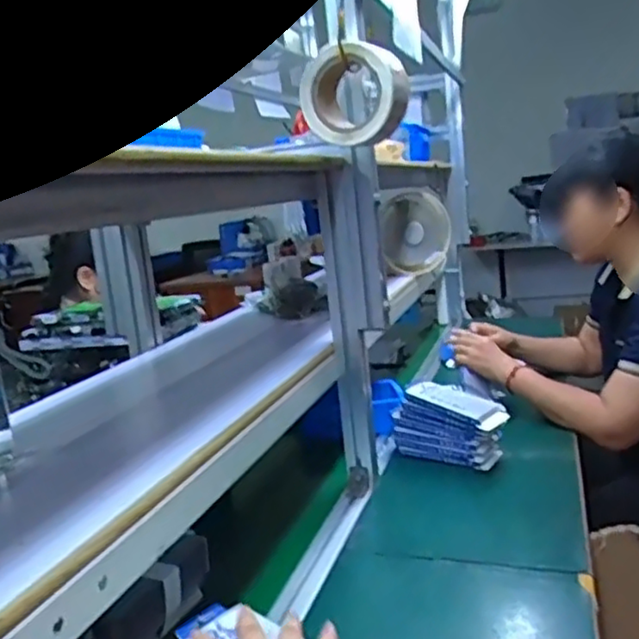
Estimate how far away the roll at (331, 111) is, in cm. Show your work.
Opposite edges: (298, 93), (410, 93)
Real span ≈ 13.5 cm
Span in pixels = 410 − 298 = 112 px
Focal length ≈ 670 px
Depth = focal length × real span ÷ span in pixels = 670 × 13.5 ÷ 112 = 80.8 cm
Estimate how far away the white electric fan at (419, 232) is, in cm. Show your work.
Opposite edges: (415, 188), (415, 276)
Real span ≈ 22.0 cm
Span in pixels = 276 − 188 = 88 px
Depth = focal length × real span ÷ span in pixels = 670 × 22.0 ÷ 88 = 167.5 cm
